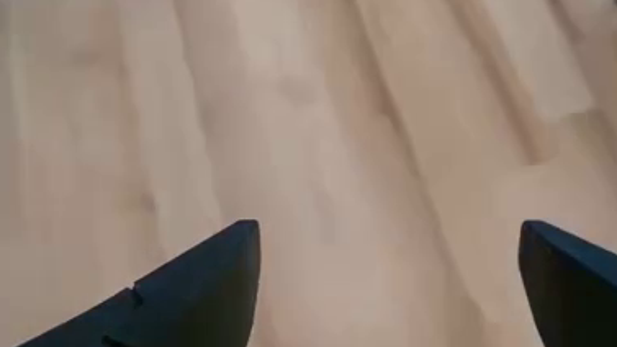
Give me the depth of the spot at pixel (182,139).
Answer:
Roughly 399 mm.
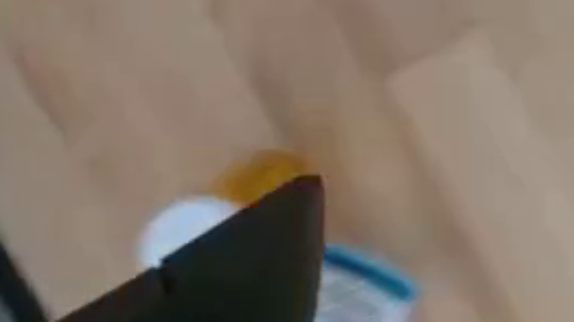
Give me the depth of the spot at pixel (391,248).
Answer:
Roughly 297 mm.
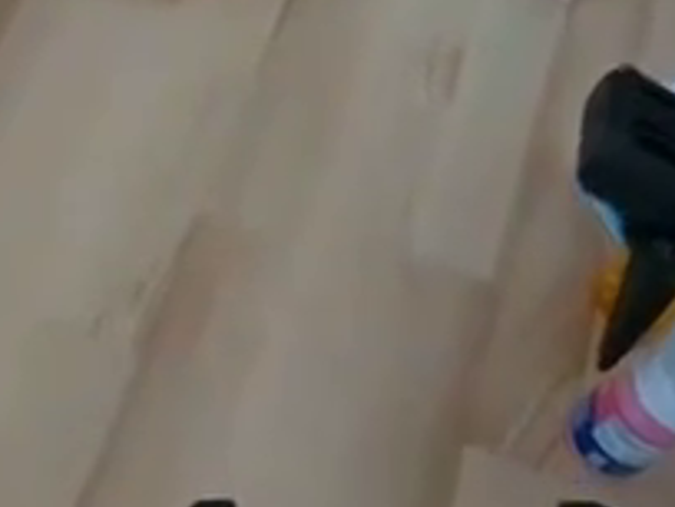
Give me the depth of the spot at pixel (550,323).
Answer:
Roughly 491 mm.
